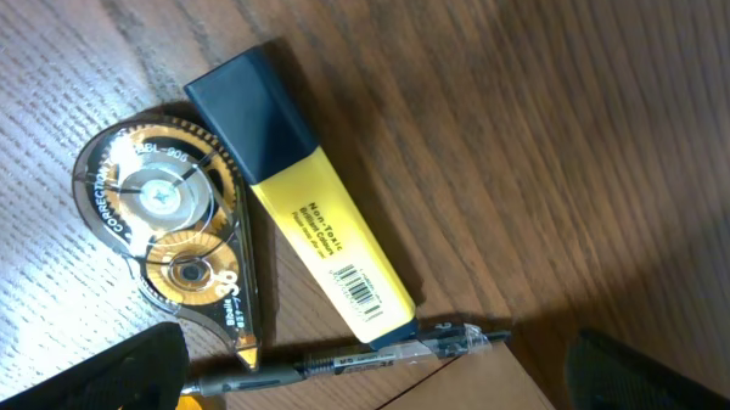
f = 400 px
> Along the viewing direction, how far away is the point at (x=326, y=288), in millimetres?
140 mm
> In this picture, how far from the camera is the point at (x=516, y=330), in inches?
7.0 in
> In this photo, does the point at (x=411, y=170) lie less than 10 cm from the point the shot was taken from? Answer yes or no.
no
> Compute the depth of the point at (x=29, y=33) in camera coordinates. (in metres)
0.111 m
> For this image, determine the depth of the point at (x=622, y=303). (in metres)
0.180 m
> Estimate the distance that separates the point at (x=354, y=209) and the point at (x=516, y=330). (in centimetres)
10.2 cm
